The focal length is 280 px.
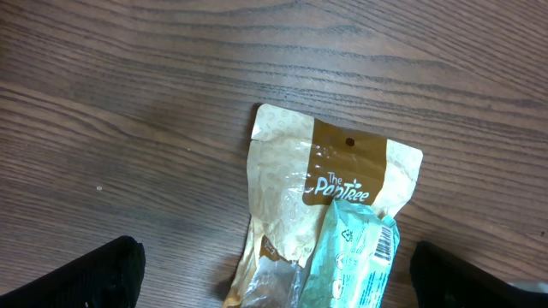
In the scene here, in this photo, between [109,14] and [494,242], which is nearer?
[109,14]

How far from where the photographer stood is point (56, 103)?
200 millimetres

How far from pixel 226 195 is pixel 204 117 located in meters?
0.066

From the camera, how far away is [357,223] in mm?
202

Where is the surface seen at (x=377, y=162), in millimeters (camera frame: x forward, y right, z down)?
(219, 80, 6)

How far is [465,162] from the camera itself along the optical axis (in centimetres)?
25.5

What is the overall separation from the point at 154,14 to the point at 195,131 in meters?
0.087

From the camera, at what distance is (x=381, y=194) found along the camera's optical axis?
226mm

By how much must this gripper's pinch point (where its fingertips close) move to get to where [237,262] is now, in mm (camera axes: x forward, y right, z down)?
(150, -32, 61)

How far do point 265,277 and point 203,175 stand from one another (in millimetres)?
97

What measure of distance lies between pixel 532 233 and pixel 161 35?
0.393 m

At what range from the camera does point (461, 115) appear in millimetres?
244

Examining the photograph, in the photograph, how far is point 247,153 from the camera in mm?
226

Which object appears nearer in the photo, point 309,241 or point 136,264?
point 136,264

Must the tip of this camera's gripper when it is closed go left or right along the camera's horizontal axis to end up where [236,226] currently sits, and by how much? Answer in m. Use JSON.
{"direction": "left", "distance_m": 0.032}

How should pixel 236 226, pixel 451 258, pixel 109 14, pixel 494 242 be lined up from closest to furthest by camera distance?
pixel 451 258 < pixel 109 14 < pixel 236 226 < pixel 494 242

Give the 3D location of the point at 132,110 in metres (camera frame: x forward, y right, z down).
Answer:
(0.207, -0.107, -0.033)

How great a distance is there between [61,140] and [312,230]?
7.78 inches

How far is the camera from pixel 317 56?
0.217 metres

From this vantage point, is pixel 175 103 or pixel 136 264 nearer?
pixel 136 264

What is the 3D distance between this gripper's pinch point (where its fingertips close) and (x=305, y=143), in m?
0.116

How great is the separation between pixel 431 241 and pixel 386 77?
165mm

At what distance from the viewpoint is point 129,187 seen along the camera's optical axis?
8.63 inches

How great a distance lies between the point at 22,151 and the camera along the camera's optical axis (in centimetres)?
20.3

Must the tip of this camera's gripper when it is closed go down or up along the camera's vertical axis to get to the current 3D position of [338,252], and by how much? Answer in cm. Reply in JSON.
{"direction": "down", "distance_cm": 3.4}

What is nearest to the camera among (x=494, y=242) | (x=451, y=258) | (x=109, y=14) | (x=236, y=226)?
(x=451, y=258)

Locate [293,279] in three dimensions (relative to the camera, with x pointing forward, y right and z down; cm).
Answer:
(21.5, 1.4, 9.7)
